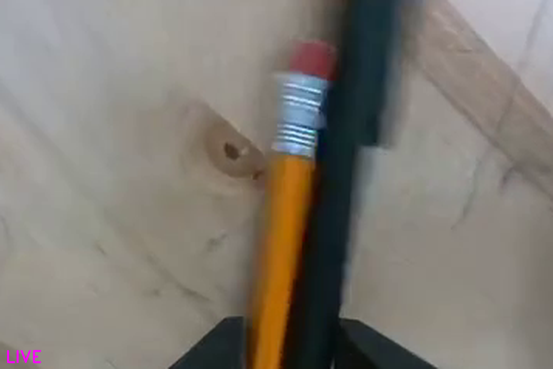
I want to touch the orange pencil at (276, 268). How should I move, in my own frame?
left: 0.6 centimeters, then up: 2.1 centimeters, then back: 0.7 centimeters

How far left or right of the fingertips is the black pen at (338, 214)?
right: 0.6 centimeters

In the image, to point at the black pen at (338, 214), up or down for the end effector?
up

